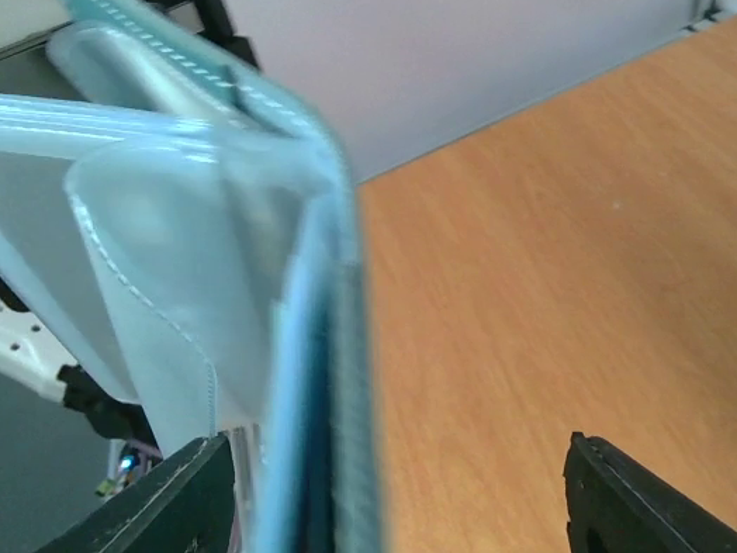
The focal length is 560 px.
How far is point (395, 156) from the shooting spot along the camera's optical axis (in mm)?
758

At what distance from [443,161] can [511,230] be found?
0.487 feet

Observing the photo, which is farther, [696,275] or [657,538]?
[696,275]

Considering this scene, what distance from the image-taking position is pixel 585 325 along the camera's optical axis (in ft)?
1.55

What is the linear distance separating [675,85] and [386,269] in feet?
1.31

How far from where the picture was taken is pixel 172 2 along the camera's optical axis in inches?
6.70

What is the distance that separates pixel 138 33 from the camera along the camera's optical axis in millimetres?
94

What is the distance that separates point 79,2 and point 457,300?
464 millimetres

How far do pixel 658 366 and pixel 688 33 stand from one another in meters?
0.52

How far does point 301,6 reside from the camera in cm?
59.5

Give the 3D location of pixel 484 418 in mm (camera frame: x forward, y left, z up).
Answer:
(453, -96, -117)

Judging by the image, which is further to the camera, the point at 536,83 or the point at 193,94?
the point at 536,83

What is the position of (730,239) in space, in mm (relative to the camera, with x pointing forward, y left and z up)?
(472, -322, 32)

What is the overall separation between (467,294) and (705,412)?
223mm

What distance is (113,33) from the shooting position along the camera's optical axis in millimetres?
98

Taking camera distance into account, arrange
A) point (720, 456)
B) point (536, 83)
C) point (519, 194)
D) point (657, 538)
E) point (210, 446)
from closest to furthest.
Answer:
point (657, 538) < point (210, 446) < point (720, 456) < point (519, 194) < point (536, 83)

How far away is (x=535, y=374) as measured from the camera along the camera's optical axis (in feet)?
1.51

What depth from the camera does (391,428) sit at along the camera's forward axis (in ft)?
1.56

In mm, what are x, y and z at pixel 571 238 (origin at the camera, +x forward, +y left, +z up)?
(533, -200, 37)

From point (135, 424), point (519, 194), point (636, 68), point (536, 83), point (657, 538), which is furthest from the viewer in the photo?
point (536, 83)

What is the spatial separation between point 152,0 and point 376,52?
1.719 feet

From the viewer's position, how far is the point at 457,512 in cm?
41.5

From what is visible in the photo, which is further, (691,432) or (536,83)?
(536,83)
